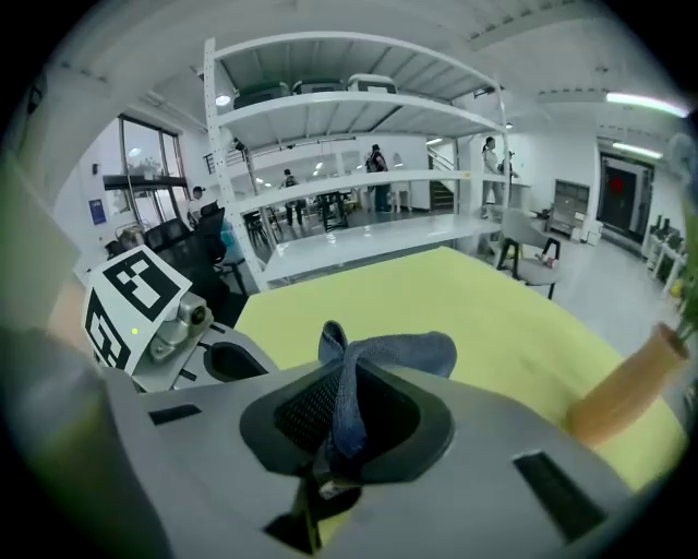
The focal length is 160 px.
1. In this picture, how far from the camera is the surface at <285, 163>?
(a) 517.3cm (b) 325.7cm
(a)
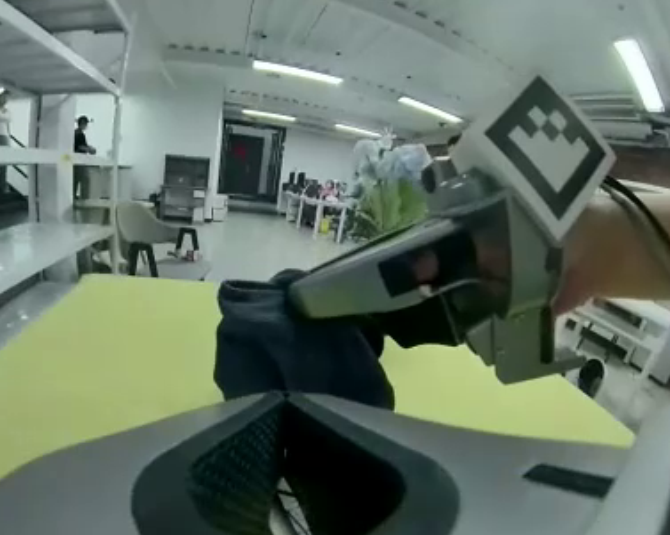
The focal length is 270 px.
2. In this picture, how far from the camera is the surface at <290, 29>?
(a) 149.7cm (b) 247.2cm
(b)
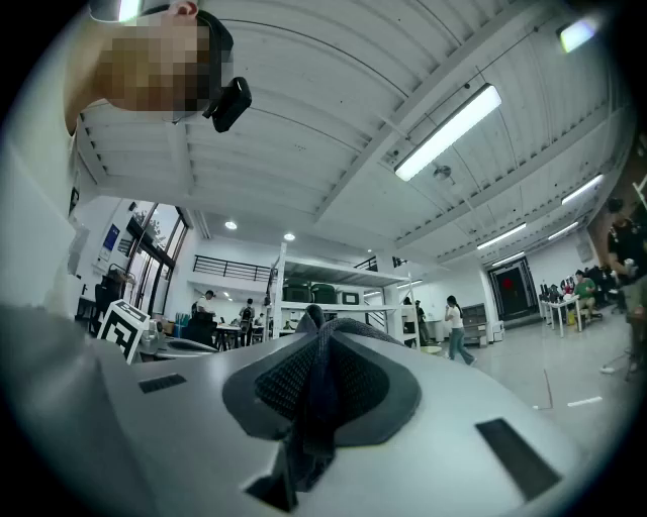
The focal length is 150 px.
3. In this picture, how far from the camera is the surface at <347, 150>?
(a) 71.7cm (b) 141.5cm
(b)
